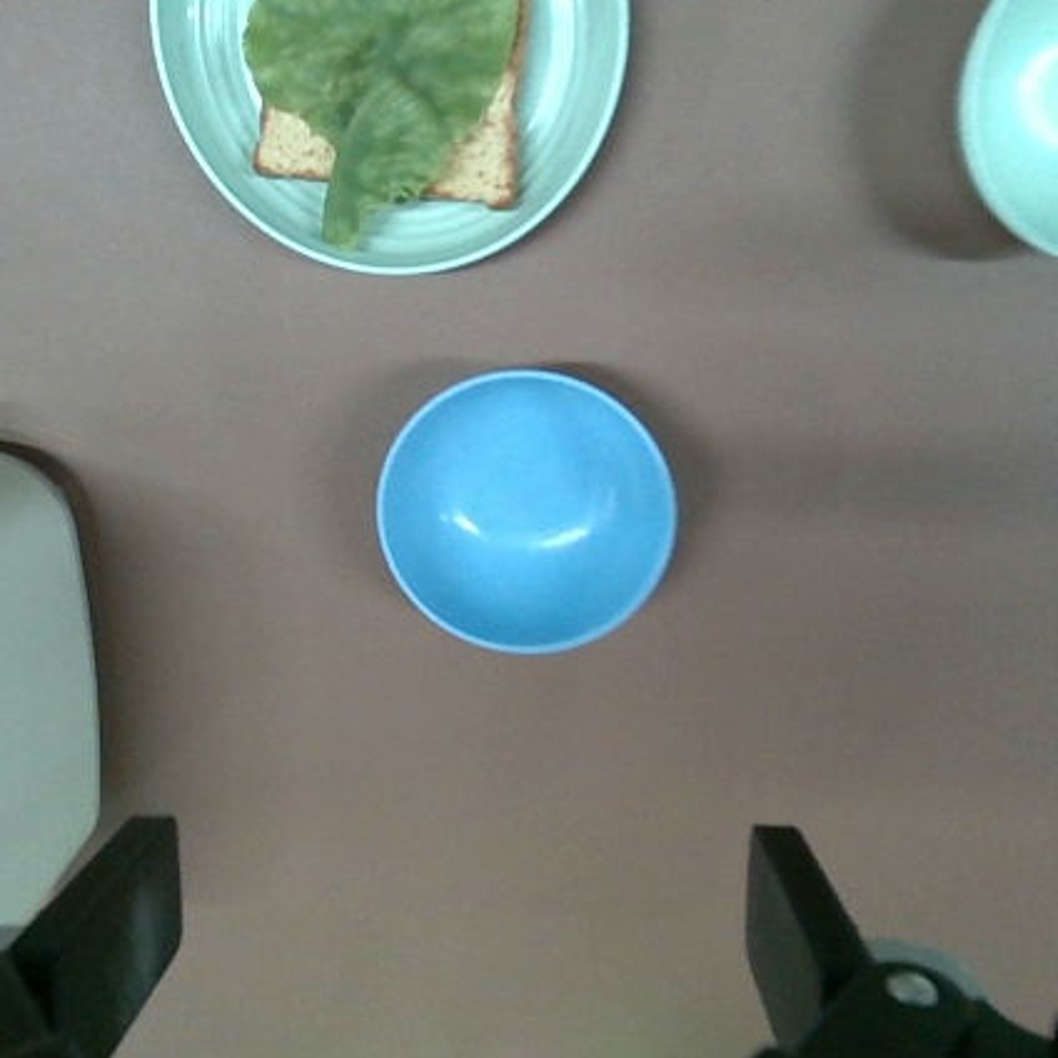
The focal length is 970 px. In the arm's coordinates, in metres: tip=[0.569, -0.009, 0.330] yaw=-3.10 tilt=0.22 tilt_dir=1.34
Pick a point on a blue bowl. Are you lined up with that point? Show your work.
Blue bowl: pixel (527, 490)
Going straight down, the gripper lands at: (543, 443)
Gap right in the image ≈ -0.008 m
Gap up in the image ≈ -0.025 m
Image right, in the arm's axes = (cos(yaw), sin(yaw)) = (cos(-3.10), sin(-3.10)) = (-0.999, -0.042)
Image up, in the arm's axes = (-sin(yaw), cos(yaw)) = (0.042, -0.999)
Move = gap right · image right + gap up · image up = -0.008 · (-0.999, -0.042) + (-0.025) · (0.042, -0.999) = (0.007, 0.025) m
New position = tip + move = (0.569, -0.009) + (0.007, 0.025) = (0.576, 0.016) m
Distance to move = √(0.007² + 0.025²) = 0.026 m
Lined up (within 0.02 m)? 0.026 ≥ 0.02, so no
